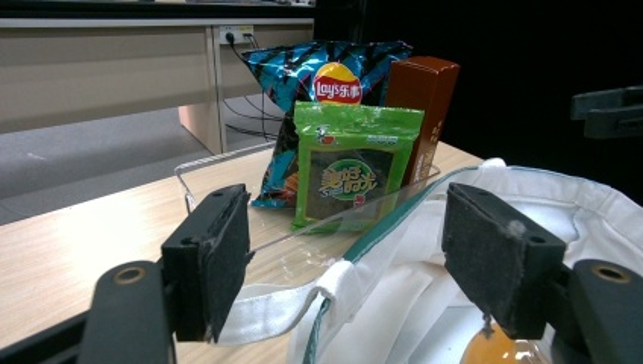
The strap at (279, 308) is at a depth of 0.179 meters.
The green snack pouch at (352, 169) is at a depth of 0.326 meters.
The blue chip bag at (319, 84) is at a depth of 0.326 meters.
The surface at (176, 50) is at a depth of 1.382 meters.
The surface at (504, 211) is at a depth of 0.082 meters.
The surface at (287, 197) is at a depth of 0.389 meters.
